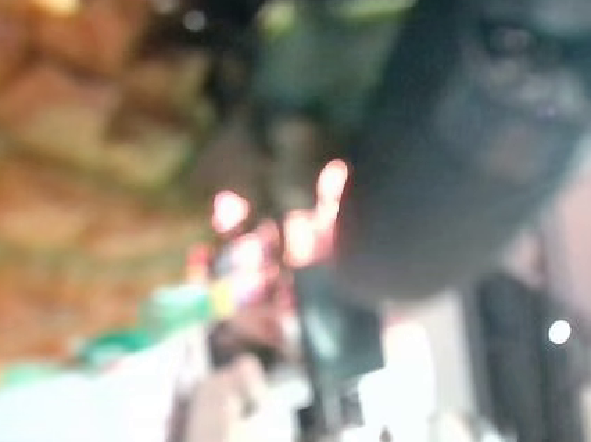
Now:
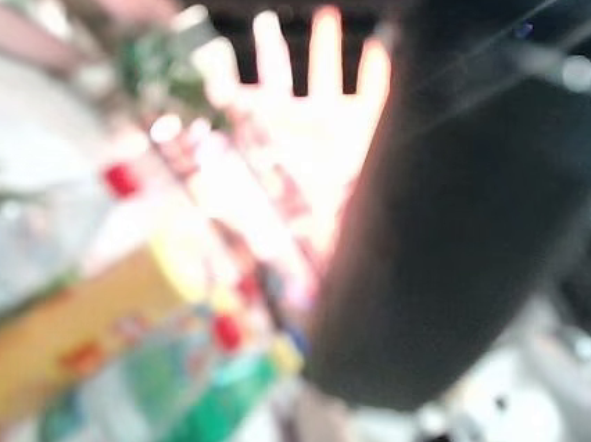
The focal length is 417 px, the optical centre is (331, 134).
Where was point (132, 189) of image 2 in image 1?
moved
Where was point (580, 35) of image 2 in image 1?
on the gripper
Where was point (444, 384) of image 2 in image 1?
on the gripper
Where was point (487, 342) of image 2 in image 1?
on the gripper
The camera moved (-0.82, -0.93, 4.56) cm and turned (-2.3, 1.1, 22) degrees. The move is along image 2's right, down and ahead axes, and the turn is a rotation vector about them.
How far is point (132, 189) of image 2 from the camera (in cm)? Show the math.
Same point in image 1: it moved, so can't triangulate
Depth ≈ 23.9 cm
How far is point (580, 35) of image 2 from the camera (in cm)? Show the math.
Same point in image 1: it moves with the camera, so can't triangulate
Depth ≈ 5.0 cm
